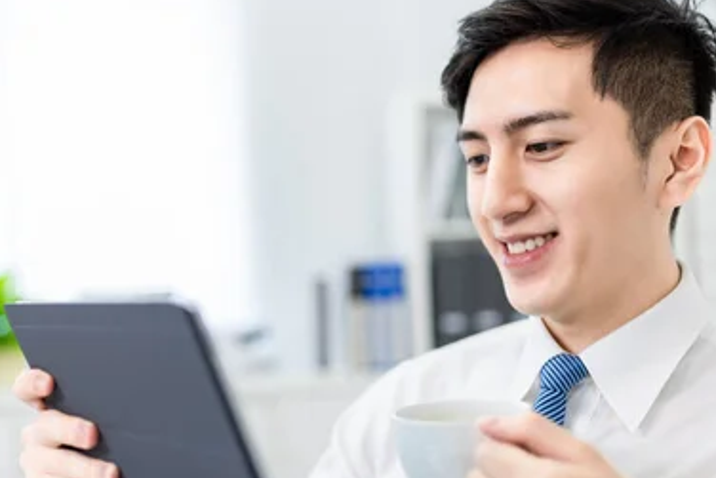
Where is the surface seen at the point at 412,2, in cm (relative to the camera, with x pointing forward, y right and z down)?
(323, 15, -66)

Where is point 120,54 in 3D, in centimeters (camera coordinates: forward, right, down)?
(311, -66, -51)

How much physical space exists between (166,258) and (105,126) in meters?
0.40

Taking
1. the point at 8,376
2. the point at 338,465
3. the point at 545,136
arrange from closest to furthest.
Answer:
the point at 545,136, the point at 338,465, the point at 8,376

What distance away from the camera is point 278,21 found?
3.17 m

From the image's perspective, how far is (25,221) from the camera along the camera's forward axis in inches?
120

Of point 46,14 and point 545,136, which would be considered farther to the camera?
point 46,14

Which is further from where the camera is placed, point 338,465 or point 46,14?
point 46,14

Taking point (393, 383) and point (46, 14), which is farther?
point (46, 14)

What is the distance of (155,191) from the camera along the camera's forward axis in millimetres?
3106

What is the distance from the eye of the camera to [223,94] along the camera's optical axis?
3.14m

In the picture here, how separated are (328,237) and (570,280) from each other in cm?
203

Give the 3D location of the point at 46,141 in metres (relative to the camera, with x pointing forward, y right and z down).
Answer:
(3.06, -0.85, -0.27)

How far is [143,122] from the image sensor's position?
3107mm

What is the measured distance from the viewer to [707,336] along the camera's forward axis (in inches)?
49.1

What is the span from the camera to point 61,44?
309cm

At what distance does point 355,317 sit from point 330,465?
1429mm

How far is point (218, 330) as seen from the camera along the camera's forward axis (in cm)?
286

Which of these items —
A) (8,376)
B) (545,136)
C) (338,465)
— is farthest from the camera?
(8,376)

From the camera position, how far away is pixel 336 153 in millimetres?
3176

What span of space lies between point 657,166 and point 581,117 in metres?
0.11

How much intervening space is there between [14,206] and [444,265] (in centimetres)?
118

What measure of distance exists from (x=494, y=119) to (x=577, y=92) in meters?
0.09
